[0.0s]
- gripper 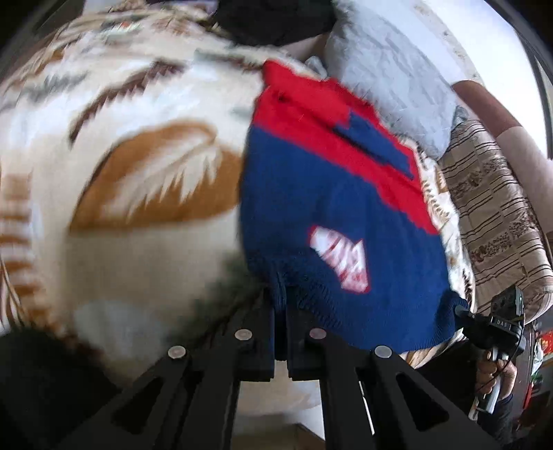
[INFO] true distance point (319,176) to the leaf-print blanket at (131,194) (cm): 18.6
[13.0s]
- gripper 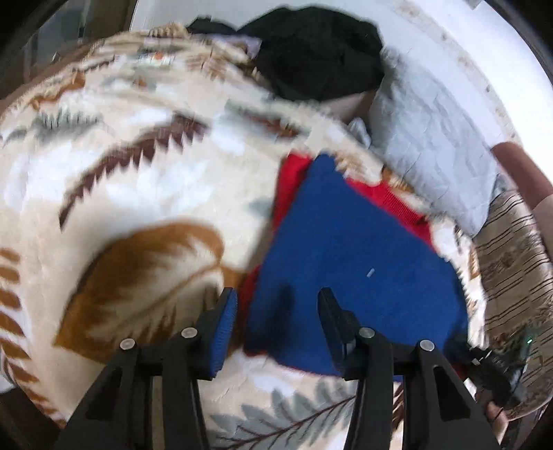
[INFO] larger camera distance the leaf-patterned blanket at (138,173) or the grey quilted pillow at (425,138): grey quilted pillow
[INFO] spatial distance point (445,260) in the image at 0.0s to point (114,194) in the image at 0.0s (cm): 50.8
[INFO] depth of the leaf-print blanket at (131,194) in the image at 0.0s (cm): 12.2
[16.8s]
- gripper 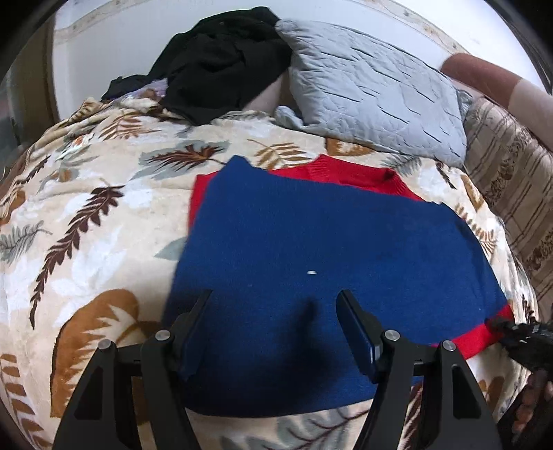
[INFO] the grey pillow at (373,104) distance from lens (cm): 34.9
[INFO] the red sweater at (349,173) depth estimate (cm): 28.8
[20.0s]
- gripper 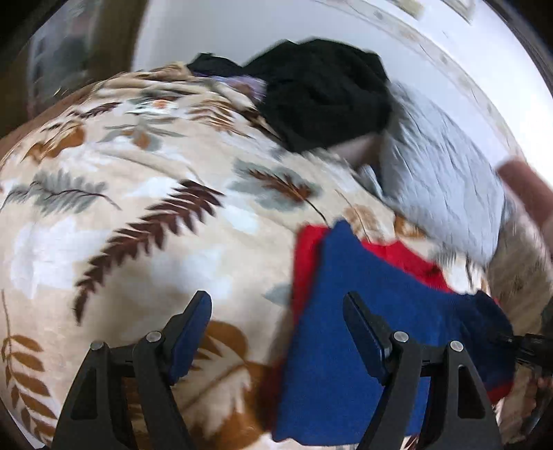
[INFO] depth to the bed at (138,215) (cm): 18.9
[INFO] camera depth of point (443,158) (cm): 37.7
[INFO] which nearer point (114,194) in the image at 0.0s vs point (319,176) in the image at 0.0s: point (114,194) in the image at 0.0s
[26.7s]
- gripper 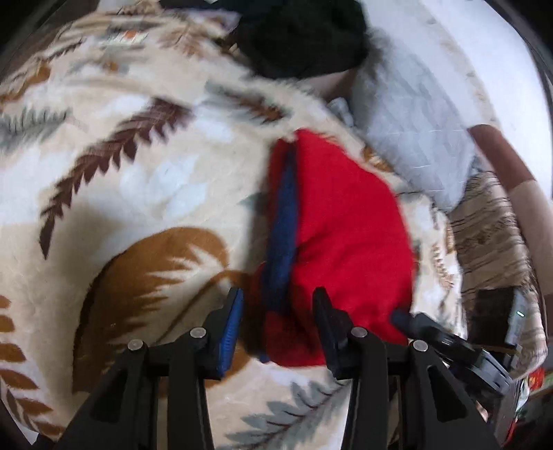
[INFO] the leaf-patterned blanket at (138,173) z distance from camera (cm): 14.2
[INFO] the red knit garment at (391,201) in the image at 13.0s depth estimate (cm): 31.1
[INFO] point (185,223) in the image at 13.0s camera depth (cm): 16.0
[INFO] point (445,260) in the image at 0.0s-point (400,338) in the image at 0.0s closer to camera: point (400,338) in the image at 0.0s
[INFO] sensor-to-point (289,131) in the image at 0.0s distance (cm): 23.7
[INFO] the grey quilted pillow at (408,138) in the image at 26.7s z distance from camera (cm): 39.4
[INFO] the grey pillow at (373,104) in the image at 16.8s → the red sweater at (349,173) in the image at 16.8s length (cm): 22.1
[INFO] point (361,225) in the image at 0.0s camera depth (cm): 22.6
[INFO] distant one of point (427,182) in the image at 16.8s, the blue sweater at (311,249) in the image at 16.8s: point (427,182) in the image at 16.8s
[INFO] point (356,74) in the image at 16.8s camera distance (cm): 33.9
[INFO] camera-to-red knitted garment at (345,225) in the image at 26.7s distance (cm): 18.4
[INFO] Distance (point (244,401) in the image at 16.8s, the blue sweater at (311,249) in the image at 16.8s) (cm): 12.7
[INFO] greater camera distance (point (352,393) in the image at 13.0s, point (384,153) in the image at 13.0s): point (384,153) in the image at 13.0s
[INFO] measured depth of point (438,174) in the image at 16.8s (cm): 39.0
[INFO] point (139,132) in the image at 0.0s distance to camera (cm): 14.2
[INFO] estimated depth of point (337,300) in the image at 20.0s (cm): 19.2
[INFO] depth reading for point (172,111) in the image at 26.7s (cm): 18.5
